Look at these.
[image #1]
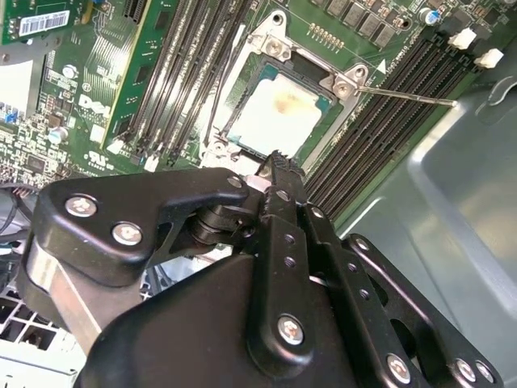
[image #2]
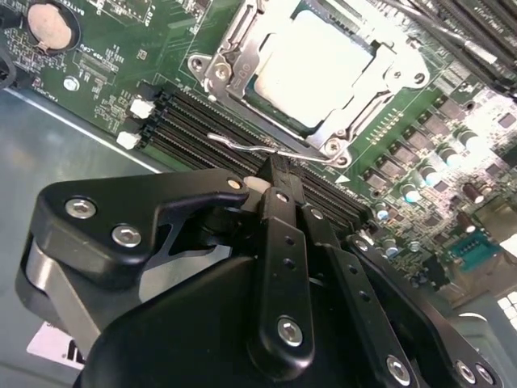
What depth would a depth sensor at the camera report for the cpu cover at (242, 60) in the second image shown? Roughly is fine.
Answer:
~15 cm
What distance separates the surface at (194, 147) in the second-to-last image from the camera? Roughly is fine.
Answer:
~22 cm
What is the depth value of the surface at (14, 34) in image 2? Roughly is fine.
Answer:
~16 cm
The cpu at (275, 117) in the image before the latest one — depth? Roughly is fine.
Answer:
~19 cm
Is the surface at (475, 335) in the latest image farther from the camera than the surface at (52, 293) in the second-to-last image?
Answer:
Yes
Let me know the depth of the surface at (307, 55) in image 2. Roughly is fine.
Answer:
~15 cm
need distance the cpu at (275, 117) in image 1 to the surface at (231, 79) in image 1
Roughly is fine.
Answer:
~3 cm
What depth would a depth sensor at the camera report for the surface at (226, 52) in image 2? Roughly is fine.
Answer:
~15 cm
